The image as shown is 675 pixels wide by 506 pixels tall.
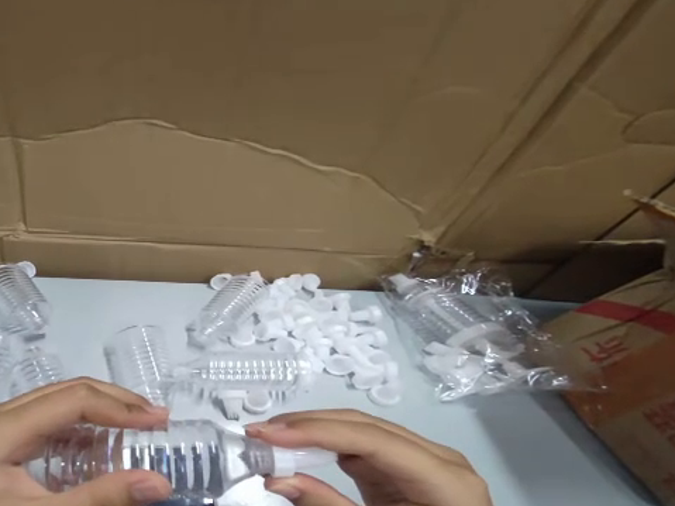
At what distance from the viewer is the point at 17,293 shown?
33.9 centimetres

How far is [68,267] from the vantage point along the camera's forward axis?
40.4 centimetres

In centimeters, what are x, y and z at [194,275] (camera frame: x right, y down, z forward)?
(-13.8, 2.4, 46.1)

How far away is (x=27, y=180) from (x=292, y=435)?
0.367 m

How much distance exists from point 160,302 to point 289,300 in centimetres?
12.7

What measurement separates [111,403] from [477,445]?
32.2 cm

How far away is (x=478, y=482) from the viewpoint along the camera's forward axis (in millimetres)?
185

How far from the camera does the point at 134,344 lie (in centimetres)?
31.6

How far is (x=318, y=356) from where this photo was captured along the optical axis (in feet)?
1.287

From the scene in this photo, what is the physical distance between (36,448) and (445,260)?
47.4 cm

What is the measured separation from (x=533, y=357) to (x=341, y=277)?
190mm

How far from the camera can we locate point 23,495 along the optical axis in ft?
0.361

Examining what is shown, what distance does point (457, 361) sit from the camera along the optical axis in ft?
1.434

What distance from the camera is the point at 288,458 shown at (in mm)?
167

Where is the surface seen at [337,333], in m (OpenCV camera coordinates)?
(0.003, 0.094, 0.431)

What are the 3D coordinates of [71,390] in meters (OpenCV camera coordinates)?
(-0.091, 0.063, 0.136)

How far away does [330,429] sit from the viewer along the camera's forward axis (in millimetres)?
171

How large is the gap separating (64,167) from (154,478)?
0.360 m
